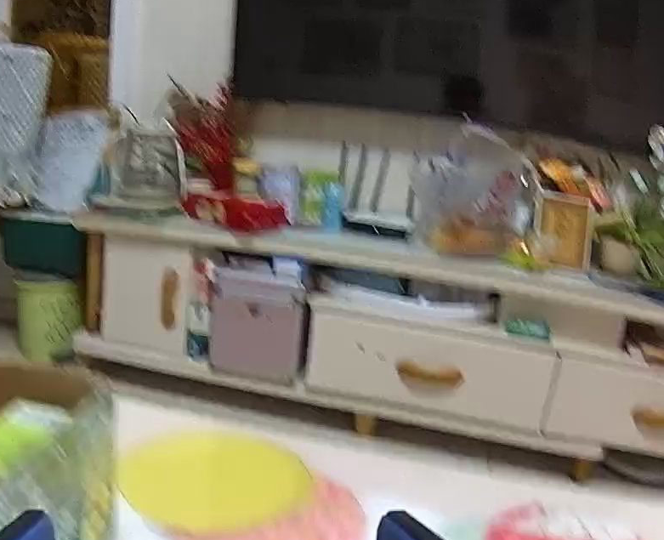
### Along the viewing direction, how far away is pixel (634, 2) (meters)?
approx. 1.29 m

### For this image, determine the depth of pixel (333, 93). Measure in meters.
approx. 1.49 m

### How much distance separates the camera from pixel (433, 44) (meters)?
approx. 1.42 m

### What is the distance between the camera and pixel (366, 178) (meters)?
approx. 1.55 m

